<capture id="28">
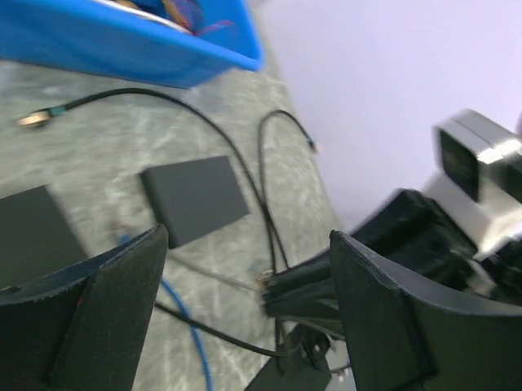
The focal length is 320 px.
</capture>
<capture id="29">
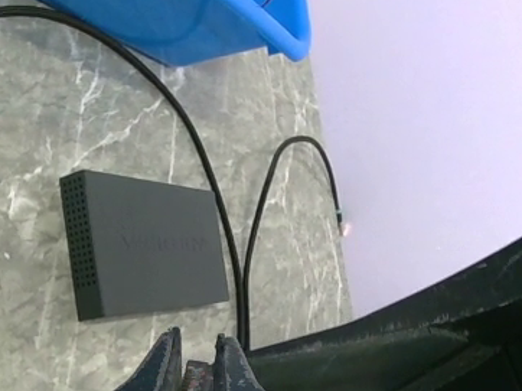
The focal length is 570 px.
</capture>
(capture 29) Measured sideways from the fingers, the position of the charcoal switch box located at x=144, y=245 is 2.2 in left.
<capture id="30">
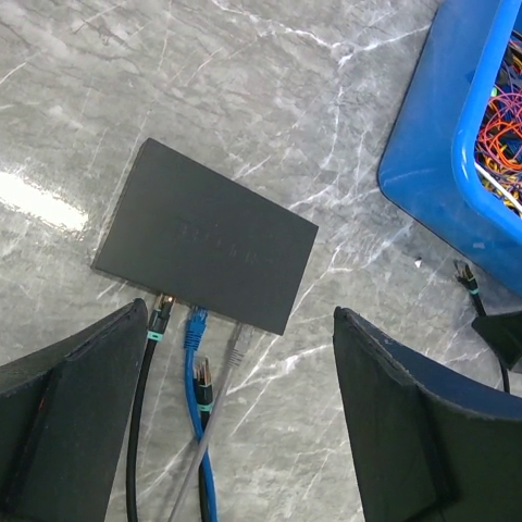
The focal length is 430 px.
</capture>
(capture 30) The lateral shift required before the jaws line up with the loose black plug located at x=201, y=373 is 1.5 in left.
